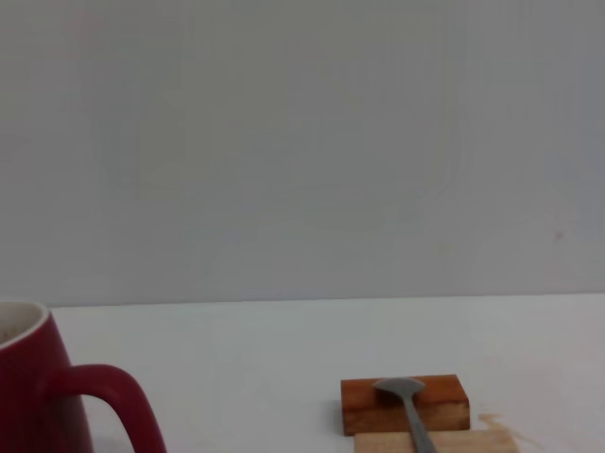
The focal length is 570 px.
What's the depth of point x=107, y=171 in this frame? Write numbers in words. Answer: Forty-six centimetres.
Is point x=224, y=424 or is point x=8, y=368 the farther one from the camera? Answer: Point x=224, y=424.
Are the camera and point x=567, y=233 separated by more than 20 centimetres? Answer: Yes.
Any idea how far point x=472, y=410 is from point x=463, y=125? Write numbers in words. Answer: Twenty-two centimetres.
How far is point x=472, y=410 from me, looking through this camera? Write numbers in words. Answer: Thirty centimetres.
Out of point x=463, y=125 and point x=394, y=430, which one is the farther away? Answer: Point x=463, y=125.
